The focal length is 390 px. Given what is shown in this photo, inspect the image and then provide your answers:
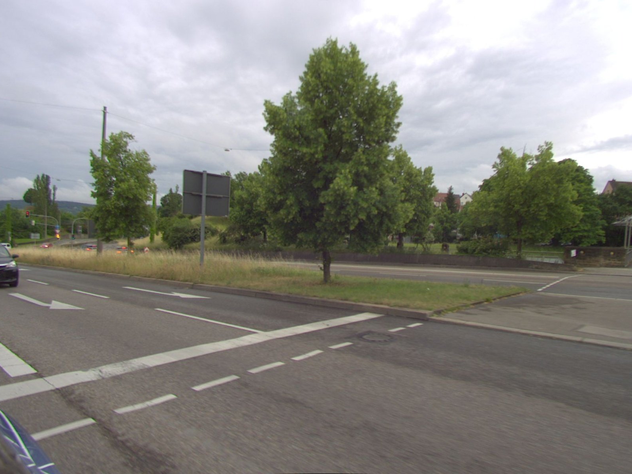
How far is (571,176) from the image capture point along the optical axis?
1009 inches

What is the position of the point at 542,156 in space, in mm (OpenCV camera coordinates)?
(16036, -5508, 27383)

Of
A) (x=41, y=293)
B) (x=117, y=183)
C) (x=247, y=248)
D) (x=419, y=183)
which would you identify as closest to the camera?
(x=41, y=293)

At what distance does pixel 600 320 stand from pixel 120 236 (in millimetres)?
24103

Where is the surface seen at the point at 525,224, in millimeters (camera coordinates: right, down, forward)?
(15181, -900, 28212)

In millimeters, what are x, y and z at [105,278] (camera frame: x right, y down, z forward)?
(-10586, 2039, 20152)

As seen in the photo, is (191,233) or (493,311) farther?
(191,233)

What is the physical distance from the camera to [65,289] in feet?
47.8

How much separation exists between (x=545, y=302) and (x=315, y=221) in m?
8.06

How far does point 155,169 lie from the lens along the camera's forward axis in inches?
1075

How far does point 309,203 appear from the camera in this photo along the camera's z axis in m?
13.3

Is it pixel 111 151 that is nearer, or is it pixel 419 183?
pixel 111 151

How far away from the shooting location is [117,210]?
79.9 ft

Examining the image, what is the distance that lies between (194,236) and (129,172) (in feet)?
122

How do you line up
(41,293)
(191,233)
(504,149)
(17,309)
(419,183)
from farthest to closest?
(191,233), (419,183), (504,149), (41,293), (17,309)

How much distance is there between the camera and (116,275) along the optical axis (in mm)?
20025

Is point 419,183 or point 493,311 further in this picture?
point 419,183

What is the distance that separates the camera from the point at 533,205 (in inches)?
1046

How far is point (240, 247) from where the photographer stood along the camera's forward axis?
51.7 metres

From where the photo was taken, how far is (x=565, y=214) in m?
26.3

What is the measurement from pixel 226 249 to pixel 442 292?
42647 mm

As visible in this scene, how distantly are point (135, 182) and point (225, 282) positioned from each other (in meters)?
13.7

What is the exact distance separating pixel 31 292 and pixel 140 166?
43.2ft
